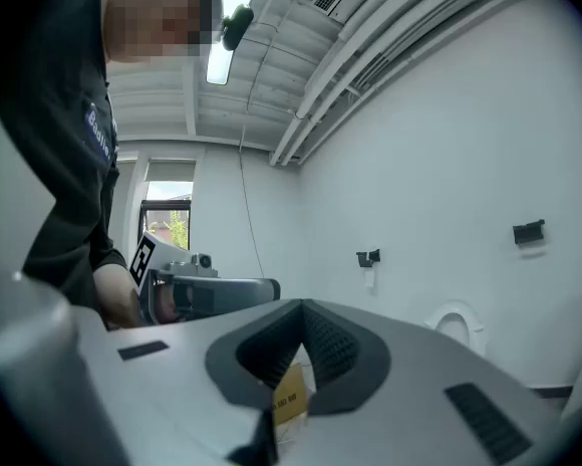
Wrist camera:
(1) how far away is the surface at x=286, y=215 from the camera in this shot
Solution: 2224 mm
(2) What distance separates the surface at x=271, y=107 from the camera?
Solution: 1604 mm
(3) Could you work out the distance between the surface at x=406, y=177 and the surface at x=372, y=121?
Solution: 695 mm
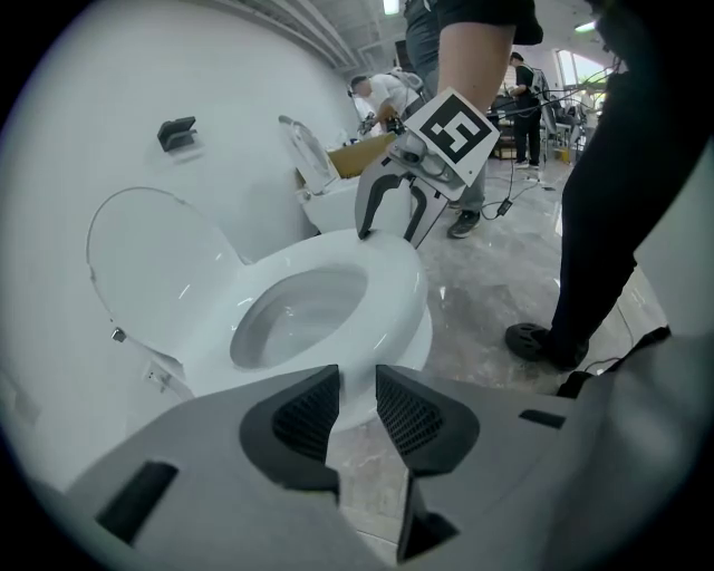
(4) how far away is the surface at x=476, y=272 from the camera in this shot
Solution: 711 mm
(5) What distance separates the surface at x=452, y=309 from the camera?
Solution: 637 mm
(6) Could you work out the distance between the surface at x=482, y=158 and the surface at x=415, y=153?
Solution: 69 mm
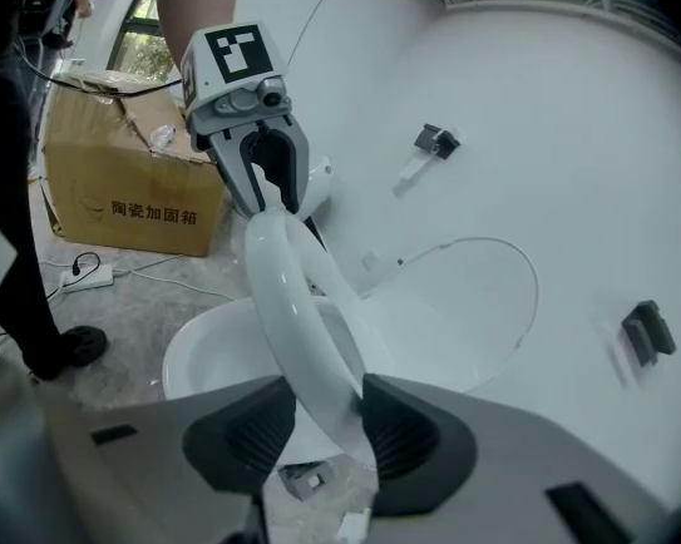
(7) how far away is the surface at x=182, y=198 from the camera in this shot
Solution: 579 mm
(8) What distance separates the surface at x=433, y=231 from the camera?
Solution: 860 mm
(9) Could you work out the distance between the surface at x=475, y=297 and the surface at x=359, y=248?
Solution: 855 mm
